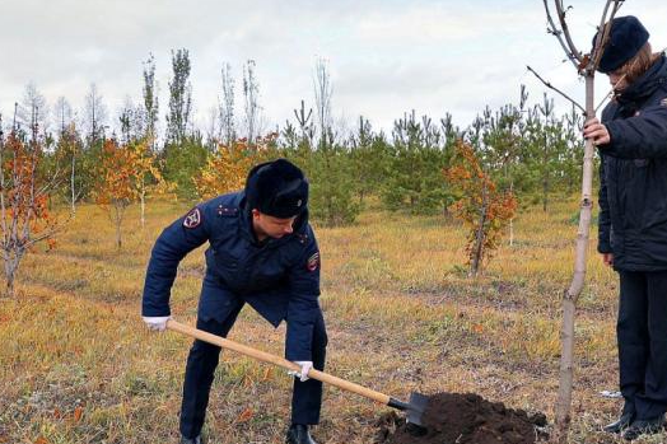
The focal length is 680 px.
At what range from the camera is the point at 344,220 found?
17.0m

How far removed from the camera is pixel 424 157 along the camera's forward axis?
17396mm

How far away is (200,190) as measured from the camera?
16.0 meters

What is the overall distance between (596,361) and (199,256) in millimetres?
7989

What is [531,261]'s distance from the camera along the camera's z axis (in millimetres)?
10183

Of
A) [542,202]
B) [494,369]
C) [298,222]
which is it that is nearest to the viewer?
[298,222]

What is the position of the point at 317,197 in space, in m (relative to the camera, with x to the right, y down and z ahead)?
(-0.41, -0.59, 16.72)

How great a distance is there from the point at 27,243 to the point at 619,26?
7.75m

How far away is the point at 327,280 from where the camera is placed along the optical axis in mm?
9208

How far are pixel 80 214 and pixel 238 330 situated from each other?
51.7 ft

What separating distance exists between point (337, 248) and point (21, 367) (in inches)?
303

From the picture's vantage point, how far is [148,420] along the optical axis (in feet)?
13.2

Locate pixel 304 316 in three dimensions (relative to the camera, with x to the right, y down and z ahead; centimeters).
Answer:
(-15, 50, 355)

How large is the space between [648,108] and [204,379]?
8.50 feet

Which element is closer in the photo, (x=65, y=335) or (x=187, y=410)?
(x=187, y=410)

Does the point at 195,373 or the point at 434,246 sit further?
the point at 434,246

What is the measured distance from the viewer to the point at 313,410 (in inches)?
145

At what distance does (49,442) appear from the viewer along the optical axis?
3.72m

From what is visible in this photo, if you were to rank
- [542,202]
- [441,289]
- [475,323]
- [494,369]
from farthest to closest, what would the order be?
[542,202], [441,289], [475,323], [494,369]

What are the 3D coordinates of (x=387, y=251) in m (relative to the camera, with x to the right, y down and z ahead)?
(0.91, 0.50, 11.70)

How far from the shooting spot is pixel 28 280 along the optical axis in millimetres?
9525

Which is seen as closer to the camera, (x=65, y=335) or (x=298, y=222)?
(x=298, y=222)

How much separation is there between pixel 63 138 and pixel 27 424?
1815cm
